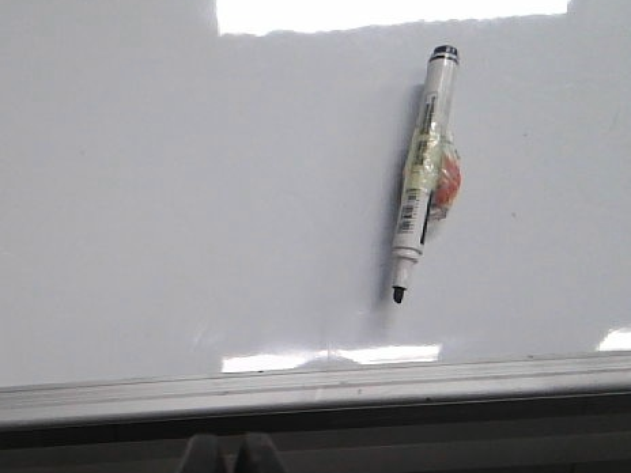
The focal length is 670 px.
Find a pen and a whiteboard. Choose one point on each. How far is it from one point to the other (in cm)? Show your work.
Pen: at (423, 163), depth ≈ 33.2 cm
Whiteboard: at (55, 186), depth ≈ 34.2 cm
Gap across the image ≈ 18.5 cm
Depth gap = 34.2 − 33.2 = 1.0 cm
Straight-line distance = √(gap across the image² + depth gap²) = √(18.5² + 1.0²) = 18.5 cm
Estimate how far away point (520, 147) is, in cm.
35.9
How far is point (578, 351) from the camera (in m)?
0.342
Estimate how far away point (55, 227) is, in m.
0.338
